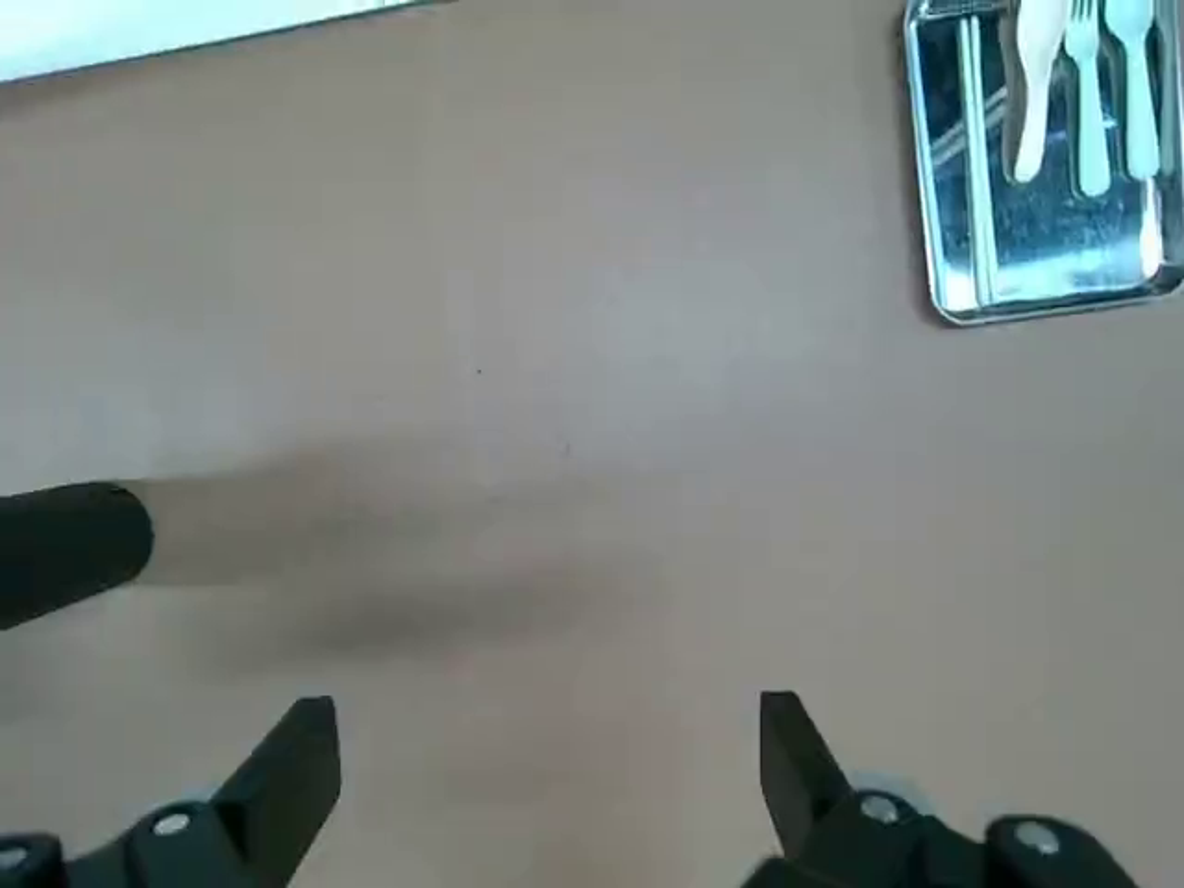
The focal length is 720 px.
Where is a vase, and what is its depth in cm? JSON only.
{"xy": [65, 546], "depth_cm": 51.3}
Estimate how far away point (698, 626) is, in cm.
60.5
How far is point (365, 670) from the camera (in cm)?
61.8
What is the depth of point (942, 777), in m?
0.605
